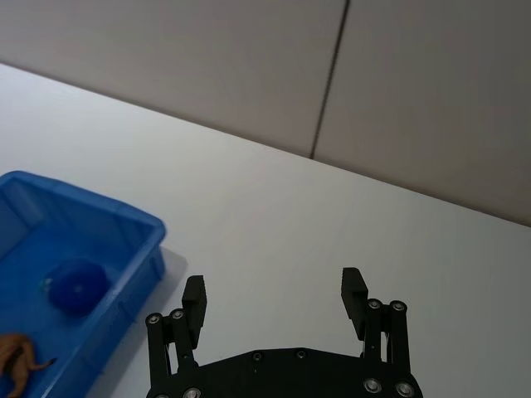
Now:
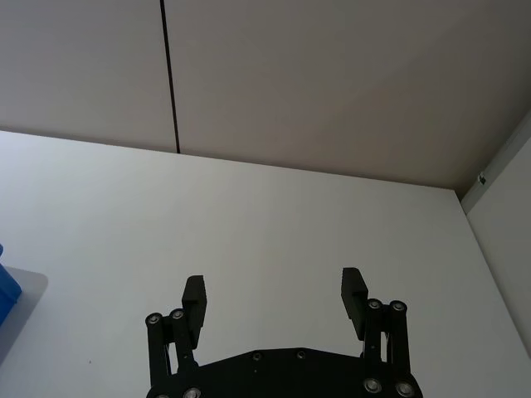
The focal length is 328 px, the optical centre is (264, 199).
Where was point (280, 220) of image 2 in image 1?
[415, 251]
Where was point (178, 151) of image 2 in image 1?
[312, 156]
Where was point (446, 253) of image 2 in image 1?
out of view
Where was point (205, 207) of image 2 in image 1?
[336, 221]
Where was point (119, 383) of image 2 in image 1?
hidden
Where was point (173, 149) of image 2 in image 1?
[307, 154]
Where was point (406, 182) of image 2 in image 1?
out of view
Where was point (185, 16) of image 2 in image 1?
[365, 24]
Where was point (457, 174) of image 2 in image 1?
out of view
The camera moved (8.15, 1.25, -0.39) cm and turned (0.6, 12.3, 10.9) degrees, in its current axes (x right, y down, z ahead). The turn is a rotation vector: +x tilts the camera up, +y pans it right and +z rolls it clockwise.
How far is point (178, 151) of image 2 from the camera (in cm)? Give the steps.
Same point in image 1: (312, 156)
Lens distortion: small
With the camera's turn undone = (312, 156) rotated by (-0.6, -12.3, -10.9) degrees = (233, 158)
Shift in x = 233 - 178 = 55 px
Pixels from centre = 233 - 264 = -31 px
Depth = (focal length * move right - pixels from centre * move ahead) / shift = (328 * 8.15 - (-31) * (-0.39)) / 55 = (2673.2 - 12.09) / 55 = 2661.11 / 55 = 48.4 cm
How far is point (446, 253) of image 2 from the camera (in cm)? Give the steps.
Same point in image 1: out of view, so can't triangulate
Estimated depth ≈ 40.6 cm
